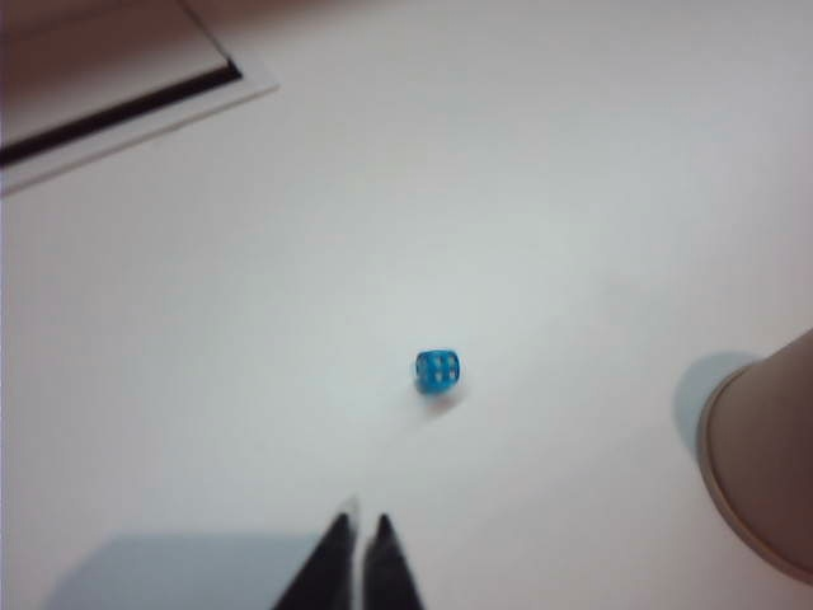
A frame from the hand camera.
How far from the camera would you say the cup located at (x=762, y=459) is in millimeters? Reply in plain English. It's 164 mm away.
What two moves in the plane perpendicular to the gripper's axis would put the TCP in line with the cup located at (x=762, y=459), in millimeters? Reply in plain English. It's 107 mm right and 38 mm down.
